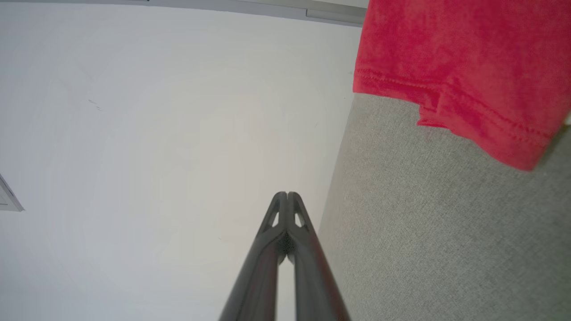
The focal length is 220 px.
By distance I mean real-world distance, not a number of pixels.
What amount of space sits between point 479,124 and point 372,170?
15.8 cm

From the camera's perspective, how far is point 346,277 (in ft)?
1.093

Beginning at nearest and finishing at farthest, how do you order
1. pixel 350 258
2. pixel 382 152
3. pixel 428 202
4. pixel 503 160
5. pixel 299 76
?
pixel 503 160 < pixel 428 202 < pixel 382 152 < pixel 350 258 < pixel 299 76

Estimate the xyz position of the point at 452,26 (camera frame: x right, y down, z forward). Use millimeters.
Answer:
(98, -78, 124)

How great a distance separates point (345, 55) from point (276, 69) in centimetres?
17.6

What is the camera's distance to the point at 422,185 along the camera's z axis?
18.8cm

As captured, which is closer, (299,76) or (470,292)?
(470,292)

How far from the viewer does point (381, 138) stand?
0.840 ft

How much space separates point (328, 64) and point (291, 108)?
14.1cm

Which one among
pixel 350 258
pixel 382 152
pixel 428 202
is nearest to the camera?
pixel 428 202

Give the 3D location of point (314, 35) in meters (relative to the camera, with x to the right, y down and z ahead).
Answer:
(0.071, -0.290, 0.509)

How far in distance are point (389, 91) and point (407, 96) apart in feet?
0.043

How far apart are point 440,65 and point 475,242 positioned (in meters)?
0.117

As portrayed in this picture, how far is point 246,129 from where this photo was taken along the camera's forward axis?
21.84 inches

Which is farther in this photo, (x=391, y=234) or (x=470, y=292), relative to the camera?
(x=391, y=234)

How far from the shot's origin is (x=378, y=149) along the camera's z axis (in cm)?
26.3

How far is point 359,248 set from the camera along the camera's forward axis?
11.67 inches

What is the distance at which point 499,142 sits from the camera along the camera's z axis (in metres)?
0.108

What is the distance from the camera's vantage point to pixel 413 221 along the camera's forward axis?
19.6 cm

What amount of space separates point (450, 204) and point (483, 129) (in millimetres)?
67

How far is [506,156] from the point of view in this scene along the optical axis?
10.8 centimetres

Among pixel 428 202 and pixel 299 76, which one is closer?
pixel 428 202

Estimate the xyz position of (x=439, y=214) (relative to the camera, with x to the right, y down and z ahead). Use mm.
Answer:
(121, 42, 169)
